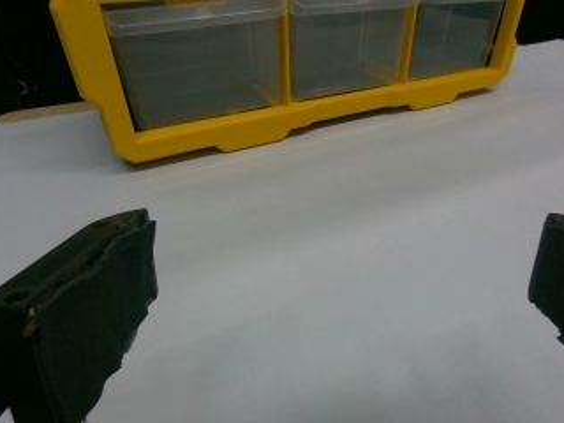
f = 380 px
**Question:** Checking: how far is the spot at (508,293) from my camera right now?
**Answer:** 180 mm

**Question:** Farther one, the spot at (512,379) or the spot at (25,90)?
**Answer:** The spot at (25,90)

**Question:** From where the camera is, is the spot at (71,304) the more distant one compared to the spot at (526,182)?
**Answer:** Nope

